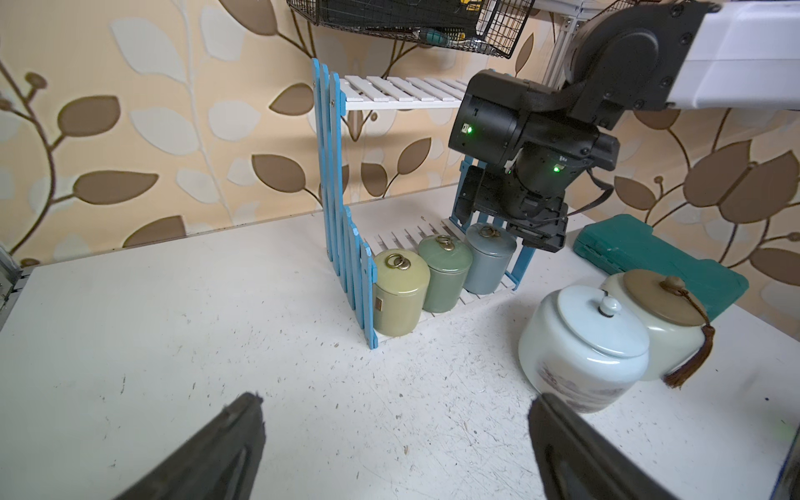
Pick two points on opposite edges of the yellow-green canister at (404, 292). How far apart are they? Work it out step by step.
Actual size ≈ 6.5 cm
Opposite edges: (373, 291), (425, 293)
Size in pixels = √((425 - 373)² + (293 - 291)²) = 52 px
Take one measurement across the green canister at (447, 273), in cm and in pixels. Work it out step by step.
Actual size ≈ 10.6 cm
Opposite edges: (444, 235), (450, 309)
Size in pixels = √((450 - 444)² + (309 - 235)²) = 74 px
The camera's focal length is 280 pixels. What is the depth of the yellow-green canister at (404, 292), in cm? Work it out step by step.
Distance = focal length · actual size / size in pixels = 280 · 6.5 / 52 = 35.0 cm
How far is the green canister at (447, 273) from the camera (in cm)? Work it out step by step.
Distance = focal length · actual size / size in pixels = 280 · 10.6 / 74 = 40.1 cm
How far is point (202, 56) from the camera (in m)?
0.42
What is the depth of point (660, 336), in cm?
36.0
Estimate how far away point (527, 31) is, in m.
0.70
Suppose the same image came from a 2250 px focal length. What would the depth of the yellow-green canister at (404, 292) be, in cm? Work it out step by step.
Distance = focal length · actual size / size in pixels = 2250 · 6.5 / 52 = 281.2 cm
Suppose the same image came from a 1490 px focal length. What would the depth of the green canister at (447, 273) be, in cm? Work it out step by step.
Distance = focal length · actual size / size in pixels = 1490 · 10.6 / 74 = 213.4 cm
